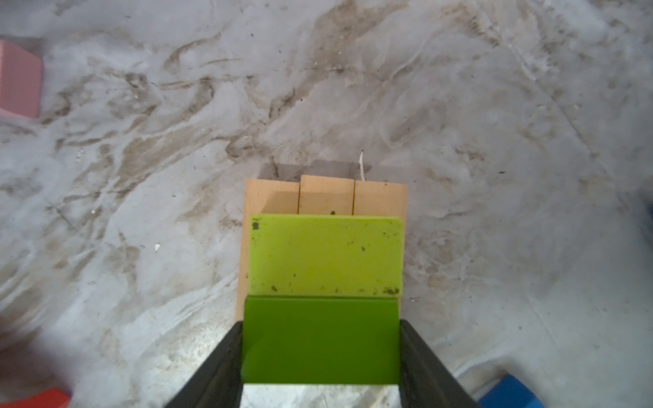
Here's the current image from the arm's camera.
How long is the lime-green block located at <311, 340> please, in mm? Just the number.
59
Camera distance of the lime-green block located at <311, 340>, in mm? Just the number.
86
